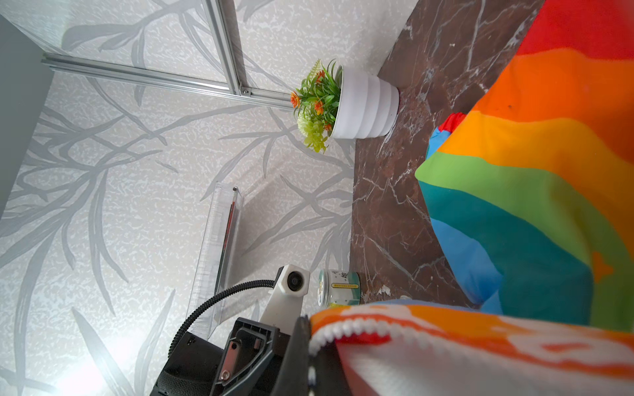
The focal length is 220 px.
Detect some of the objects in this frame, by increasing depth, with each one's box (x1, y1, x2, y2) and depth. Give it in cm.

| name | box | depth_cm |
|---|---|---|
| white flower pot | [331, 67, 399, 139] | 40.1 |
| green and white tin | [318, 270, 361, 308] | 50.1 |

